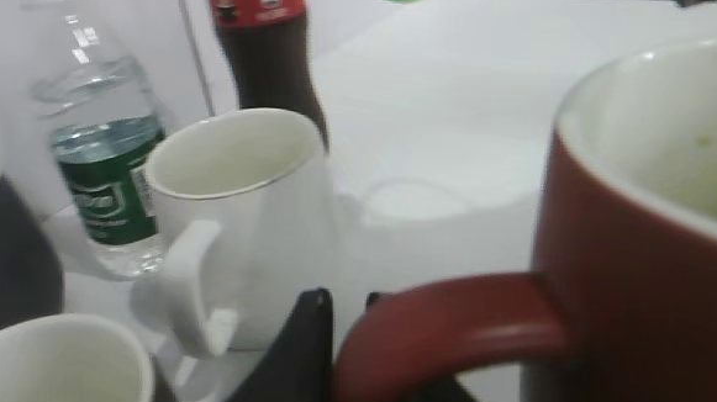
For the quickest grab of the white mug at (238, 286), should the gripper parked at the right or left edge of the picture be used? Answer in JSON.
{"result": "left"}

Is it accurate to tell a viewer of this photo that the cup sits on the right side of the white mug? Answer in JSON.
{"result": "no"}

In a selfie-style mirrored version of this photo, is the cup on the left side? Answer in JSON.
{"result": "no"}

